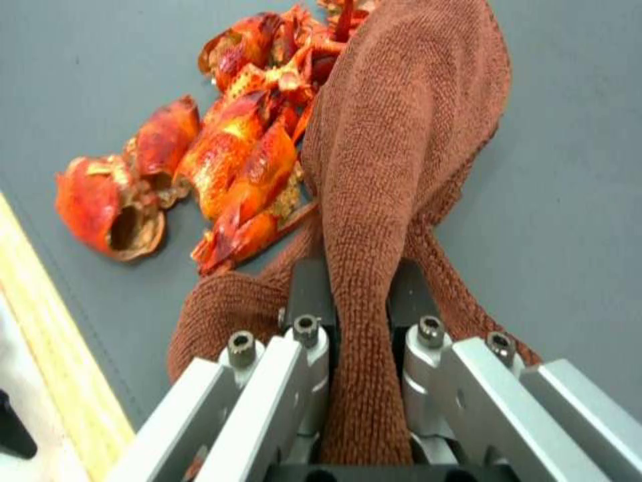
**Question:** how about the spot at (564, 403), is it farther than 4cm from the camera
(yes/no)
**Answer:** yes

**Question:** Work out how far the spot at (373, 436) is from the camera's viewpoint. Report lengths in centimetres. Roughly is fine.
**Answer:** 8cm

**Question:** What distance is the spot at (376, 246) from the camera at, in centimetres? Roughly is fine.
**Answer:** 9cm

**Question:** between the spot at (369, 195) and the spot at (212, 377) which is further from camera
**Answer:** the spot at (369, 195)

**Question:** How far away does the spot at (244, 361) sit from the point where this was shot, in centimetres? Roughly is fine.
**Answer:** 8cm

**Question:** Estimate the distance between the camera and the spot at (284, 374). Report lengths in centimetres. Roughly is fine.
**Answer:** 7cm

**Question:** What distance separates the spot at (373, 436) from the spot at (212, 377), in centimetres? Roughly is fine.
**Answer:** 4cm

